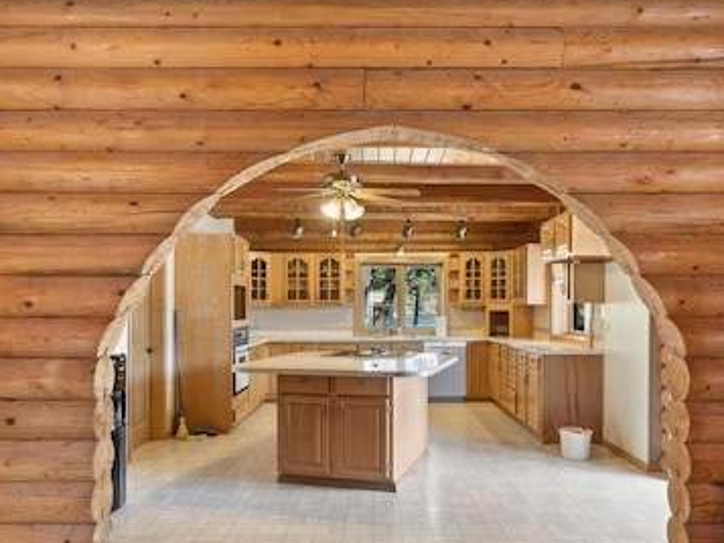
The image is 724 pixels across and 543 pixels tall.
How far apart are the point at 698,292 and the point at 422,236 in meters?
7.13

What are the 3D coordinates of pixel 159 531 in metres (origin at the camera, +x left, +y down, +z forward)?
(1.30, 1.70, 4.08)

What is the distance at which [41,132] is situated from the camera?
2984mm

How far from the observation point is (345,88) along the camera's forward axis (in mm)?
2927

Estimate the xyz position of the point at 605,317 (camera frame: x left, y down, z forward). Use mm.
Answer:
(-2595, 490, 6515)

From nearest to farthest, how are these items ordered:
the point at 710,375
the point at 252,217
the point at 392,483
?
the point at 710,375, the point at 392,483, the point at 252,217

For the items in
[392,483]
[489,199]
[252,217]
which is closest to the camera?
[392,483]

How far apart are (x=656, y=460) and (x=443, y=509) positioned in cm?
221

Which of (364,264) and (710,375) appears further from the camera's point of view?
(364,264)

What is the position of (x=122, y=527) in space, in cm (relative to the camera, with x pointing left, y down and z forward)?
(157, 170, 418)

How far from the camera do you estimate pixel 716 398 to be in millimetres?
2724

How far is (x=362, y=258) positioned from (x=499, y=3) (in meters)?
7.33

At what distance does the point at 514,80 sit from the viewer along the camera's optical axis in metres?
2.89

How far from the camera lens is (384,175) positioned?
6.18 meters

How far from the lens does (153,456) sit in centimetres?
611

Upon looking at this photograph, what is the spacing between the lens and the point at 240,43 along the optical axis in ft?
9.68

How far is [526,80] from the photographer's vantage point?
9.48ft

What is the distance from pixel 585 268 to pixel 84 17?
518 cm

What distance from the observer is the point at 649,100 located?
2.84m

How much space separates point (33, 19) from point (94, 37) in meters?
0.28

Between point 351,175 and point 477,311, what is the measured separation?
193 inches

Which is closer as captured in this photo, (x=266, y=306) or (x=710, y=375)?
(x=710, y=375)

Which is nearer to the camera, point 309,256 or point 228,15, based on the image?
point 228,15
